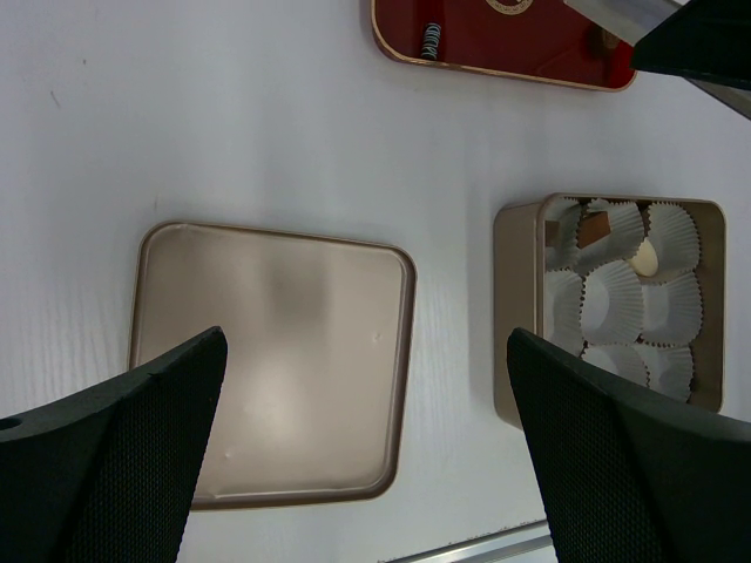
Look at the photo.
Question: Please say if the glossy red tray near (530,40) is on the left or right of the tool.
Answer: right

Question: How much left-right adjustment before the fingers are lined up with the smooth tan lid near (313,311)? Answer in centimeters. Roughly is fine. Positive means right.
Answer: -4

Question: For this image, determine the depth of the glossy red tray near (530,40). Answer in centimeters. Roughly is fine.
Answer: 37

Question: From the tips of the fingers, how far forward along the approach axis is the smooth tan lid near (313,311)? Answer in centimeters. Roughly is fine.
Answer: 11

